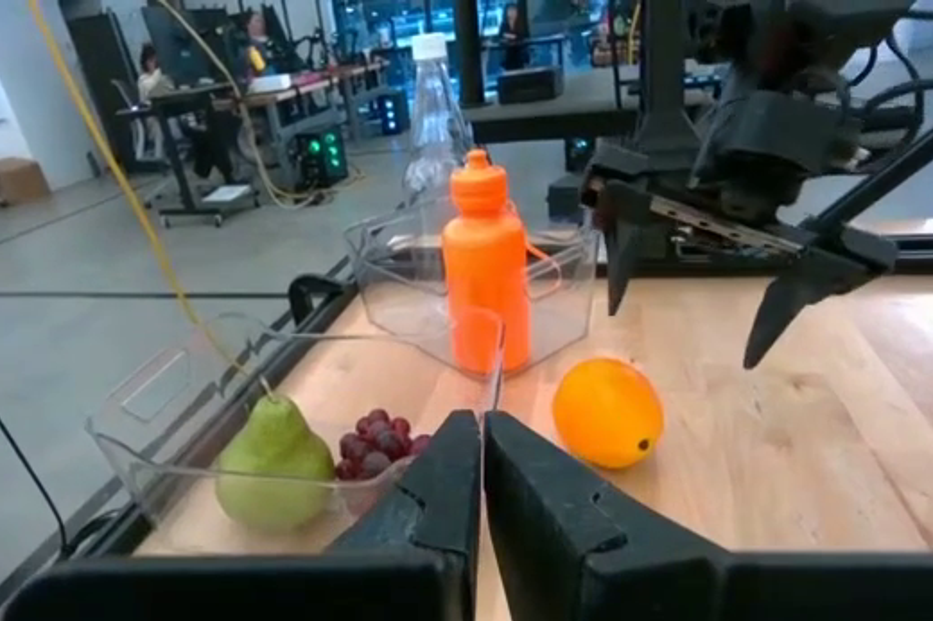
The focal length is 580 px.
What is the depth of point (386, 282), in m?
0.65
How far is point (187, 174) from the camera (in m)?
4.72
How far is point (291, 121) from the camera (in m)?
4.96
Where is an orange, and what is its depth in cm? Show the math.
Pixel: (609, 411)
Opposite edges: (607, 356), (607, 469)
Apparent size = 469 - 356 = 113 px
Physical size ~ 7.7 cm
Depth = focal length * physical size / apparent size = 580 * 7.7 / 113 = 39.5 cm
